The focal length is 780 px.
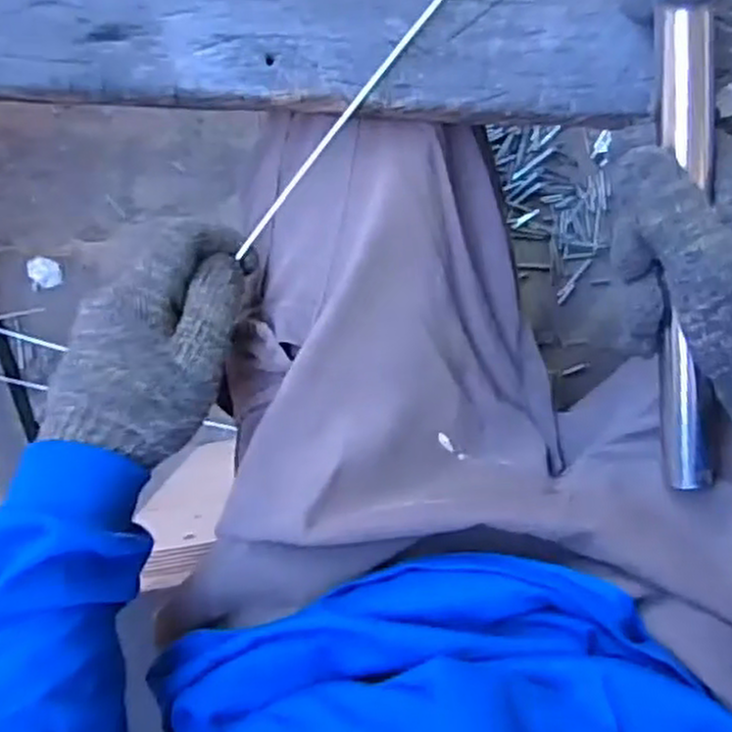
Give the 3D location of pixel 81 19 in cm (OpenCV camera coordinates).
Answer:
(-14.8, -18.1, 39.6)

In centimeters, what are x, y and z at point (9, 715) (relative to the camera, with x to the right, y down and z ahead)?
(-14.8, 14.4, 33.2)

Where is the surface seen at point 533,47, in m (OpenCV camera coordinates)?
(0.085, -0.163, 0.386)

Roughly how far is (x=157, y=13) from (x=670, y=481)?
355 millimetres

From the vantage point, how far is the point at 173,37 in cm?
39.5

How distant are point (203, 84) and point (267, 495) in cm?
21.5

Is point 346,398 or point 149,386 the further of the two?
point 346,398

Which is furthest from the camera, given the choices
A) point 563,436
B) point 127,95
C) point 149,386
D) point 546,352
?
point 546,352

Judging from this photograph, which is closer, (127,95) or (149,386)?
(149,386)

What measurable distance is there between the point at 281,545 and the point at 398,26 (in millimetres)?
268

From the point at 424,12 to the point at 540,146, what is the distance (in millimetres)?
415

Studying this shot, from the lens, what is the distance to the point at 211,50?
1.295 ft

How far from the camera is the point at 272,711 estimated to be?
37.1cm

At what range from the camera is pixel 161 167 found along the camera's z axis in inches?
31.56

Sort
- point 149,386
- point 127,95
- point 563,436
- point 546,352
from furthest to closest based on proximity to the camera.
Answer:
1. point 546,352
2. point 563,436
3. point 127,95
4. point 149,386

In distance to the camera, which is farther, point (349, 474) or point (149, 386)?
point (349, 474)

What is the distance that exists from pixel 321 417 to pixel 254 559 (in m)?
0.08

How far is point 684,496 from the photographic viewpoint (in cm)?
39.8

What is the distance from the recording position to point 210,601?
416mm

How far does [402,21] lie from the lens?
15.16 inches

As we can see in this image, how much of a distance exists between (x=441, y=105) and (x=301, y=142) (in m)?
0.09

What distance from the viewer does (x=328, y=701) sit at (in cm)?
36.4

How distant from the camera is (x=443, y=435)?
1.452ft
